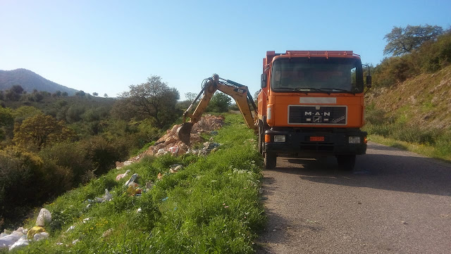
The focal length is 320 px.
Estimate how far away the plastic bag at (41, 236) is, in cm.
664.5
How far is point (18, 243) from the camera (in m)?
5.922
